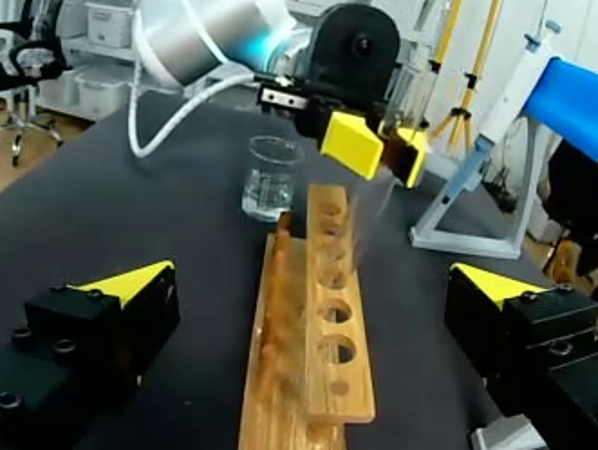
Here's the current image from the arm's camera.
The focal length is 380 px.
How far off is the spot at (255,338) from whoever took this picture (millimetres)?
294 millimetres.
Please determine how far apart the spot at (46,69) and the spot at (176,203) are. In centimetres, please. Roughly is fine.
167 centimetres.
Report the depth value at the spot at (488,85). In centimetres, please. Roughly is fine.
218 centimetres.
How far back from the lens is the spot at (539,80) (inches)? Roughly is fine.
12 inches.
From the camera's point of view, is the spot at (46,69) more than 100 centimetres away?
Yes.
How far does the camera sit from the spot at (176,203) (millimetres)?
434 millimetres.
